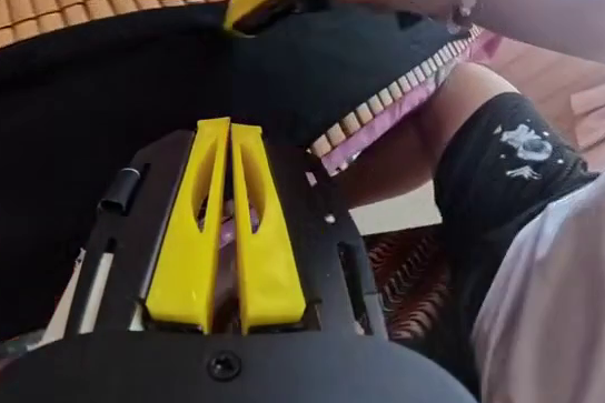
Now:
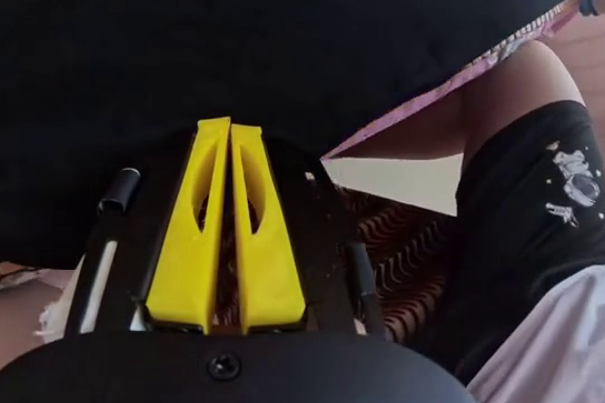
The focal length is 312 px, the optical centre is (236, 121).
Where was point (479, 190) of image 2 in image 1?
[449, 187]
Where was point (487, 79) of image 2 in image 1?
[433, 102]
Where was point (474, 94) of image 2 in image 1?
[425, 119]
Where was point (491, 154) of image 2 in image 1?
[451, 155]
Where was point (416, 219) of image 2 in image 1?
[408, 241]
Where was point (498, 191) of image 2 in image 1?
[465, 179]
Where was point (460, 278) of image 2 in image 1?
[459, 257]
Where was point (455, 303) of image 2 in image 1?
[462, 276]
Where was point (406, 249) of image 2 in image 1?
[404, 267]
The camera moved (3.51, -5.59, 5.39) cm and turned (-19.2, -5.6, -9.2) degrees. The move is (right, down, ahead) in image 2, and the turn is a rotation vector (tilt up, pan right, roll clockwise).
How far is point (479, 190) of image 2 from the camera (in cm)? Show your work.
Same point in image 1: (449, 187)
Lens distortion: too large to triangulate
Depth ≈ 26.0 cm
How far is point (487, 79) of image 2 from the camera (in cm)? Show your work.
Same point in image 1: (433, 102)
Lens distortion: too large to triangulate
Depth ≈ 33.2 cm
